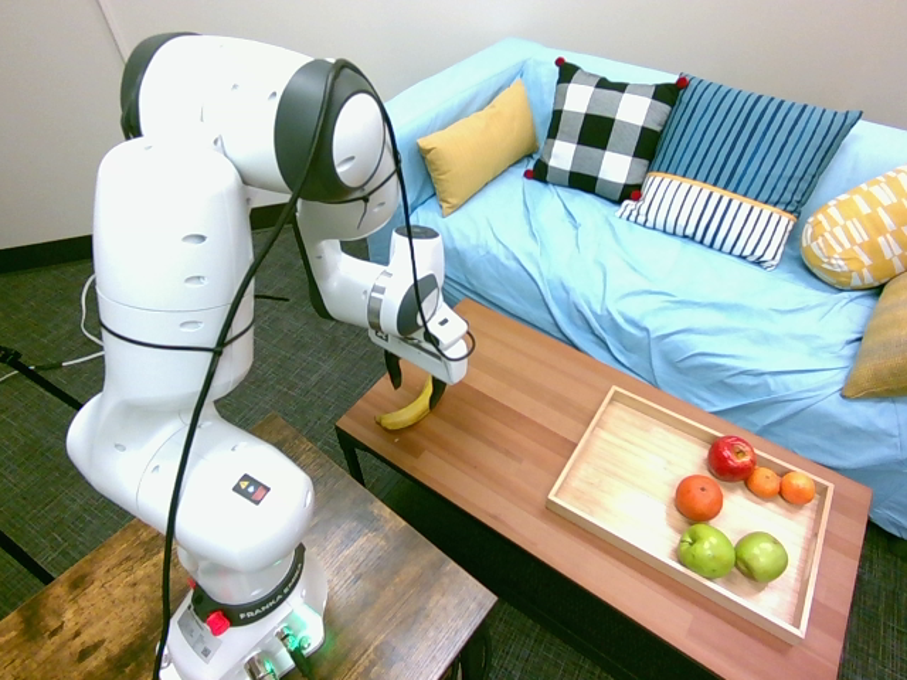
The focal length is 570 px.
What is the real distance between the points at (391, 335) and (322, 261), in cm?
27.1
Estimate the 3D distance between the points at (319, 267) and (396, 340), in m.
0.267
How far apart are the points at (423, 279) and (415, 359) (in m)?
0.211
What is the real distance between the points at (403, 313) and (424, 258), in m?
0.098
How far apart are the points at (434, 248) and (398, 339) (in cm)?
21.0
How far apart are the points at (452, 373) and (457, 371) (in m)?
0.008
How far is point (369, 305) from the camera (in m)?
0.814
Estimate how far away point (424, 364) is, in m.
0.992
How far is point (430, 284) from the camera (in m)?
0.835
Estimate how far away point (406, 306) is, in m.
0.802
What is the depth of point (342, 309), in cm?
83.2
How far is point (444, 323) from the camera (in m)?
0.932
